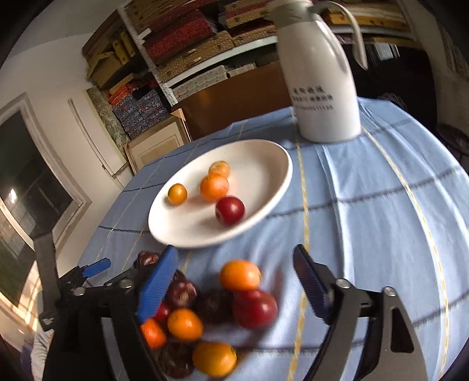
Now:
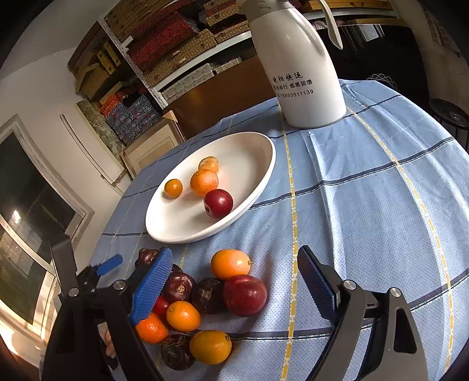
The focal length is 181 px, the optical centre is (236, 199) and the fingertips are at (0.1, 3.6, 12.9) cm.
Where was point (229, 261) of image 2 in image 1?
[240, 272]
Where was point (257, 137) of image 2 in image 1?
[271, 147]
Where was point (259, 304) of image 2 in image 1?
[269, 318]
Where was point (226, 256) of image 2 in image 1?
[237, 267]
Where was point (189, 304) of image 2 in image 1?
[193, 313]
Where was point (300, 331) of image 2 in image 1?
[306, 347]
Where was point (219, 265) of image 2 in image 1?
[229, 275]
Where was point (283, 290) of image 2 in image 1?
[292, 305]
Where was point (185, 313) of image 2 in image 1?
[188, 322]
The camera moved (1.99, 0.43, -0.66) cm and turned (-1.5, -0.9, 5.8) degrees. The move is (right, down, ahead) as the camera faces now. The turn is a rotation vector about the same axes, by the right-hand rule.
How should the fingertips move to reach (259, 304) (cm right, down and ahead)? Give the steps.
In image 1: (269, 318)
Lens distortion: too large to triangulate
Depth ≈ 12.8 cm
Right of the camera ≈ 1.9 cm
Down from the camera ≈ 8.5 cm
Offset = (right, down, depth) - fingertips = (1.9, 8.5, 12.8) - (0.1, 3.6, 12.9) = (1.8, 4.9, -0.1) cm
Between the fingers? no
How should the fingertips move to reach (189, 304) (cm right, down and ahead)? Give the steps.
In image 1: (193, 313)
Lens distortion: too large to triangulate
Depth ≈ 15.8 cm
Right of the camera ≈ -4.8 cm
Down from the camera ≈ 10.8 cm
Offset = (right, down, depth) - fingertips = (-4.8, 10.8, 15.8) - (0.1, 3.6, 12.9) = (-4.9, 7.2, 2.9) cm
Between the fingers? no
